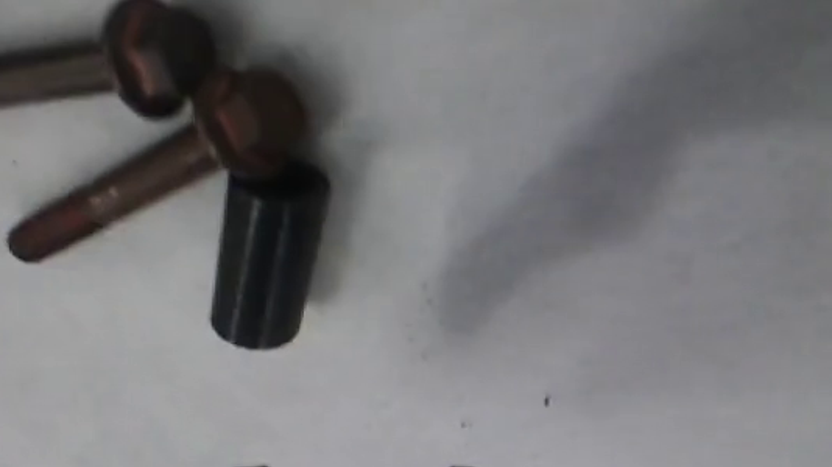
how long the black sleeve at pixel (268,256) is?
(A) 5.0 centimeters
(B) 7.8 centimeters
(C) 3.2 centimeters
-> C
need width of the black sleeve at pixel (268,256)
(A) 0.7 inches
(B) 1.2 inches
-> A
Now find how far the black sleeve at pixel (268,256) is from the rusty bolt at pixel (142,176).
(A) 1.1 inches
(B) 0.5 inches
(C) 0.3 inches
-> A
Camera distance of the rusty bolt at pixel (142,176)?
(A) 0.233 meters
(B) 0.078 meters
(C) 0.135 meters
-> C
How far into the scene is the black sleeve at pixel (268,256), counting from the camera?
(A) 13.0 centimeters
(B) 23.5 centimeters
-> A
